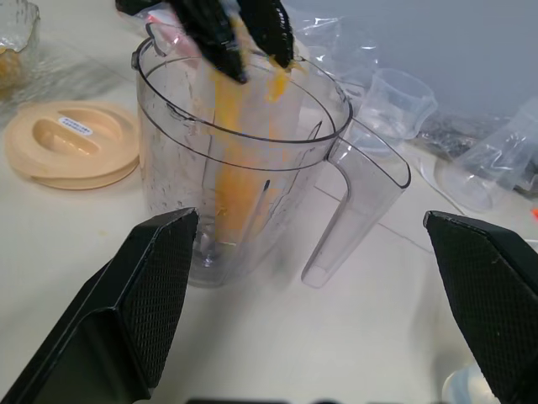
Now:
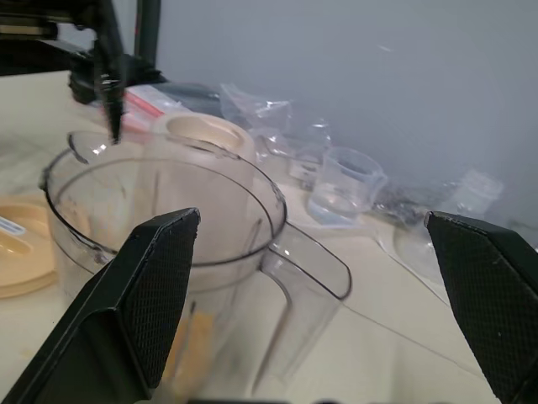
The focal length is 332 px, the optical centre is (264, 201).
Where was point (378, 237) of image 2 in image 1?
[419, 166]
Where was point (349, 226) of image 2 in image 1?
[391, 152]
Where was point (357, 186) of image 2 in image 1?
[403, 114]
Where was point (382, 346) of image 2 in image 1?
[413, 262]
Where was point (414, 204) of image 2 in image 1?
[461, 134]
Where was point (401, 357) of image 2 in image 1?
[431, 273]
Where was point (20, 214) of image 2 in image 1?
[85, 118]
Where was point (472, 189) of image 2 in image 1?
[530, 118]
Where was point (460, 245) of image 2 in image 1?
on the gripper
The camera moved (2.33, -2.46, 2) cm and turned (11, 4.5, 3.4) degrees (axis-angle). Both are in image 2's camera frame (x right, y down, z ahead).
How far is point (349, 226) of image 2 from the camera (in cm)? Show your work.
Match in image 1: (391, 152)
Lens distortion: small
Without the rotation = (391, 152) rotated by (-11, -4.5, -3.4) degrees = (359, 210)
Disparity in y = 210 − 226 = -16 px
Pixels from centre = 210 − 201 = 9 px
Depth = (focal length × move down − pixels from centre × move ahead) ÷ disparity = (332 × (-2.46) − 9 × 2) ÷ (-16) = (-816.72 − 18) ÷ (-16) = -834.72 ÷ (-16) = 52.2 cm
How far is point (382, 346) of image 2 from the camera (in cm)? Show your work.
Match in image 1: (413, 262)
Lens distortion: small
Without the rotation = (413, 262) rotated by (-11, -4.5, -3.4) degrees = (395, 319)
Disparity in y = 319 − 346 = -27 px
Pixels from centre = 319 − 201 = 118 px
Depth = (focal length × move down − pixels from centre × move ahead) ÷ disparity = (332 × (-2.46) − 118 × 2) ÷ (-27) = (-816.72 − 236) ÷ (-27) = -1052.72 ÷ (-27) = 39.0 cm
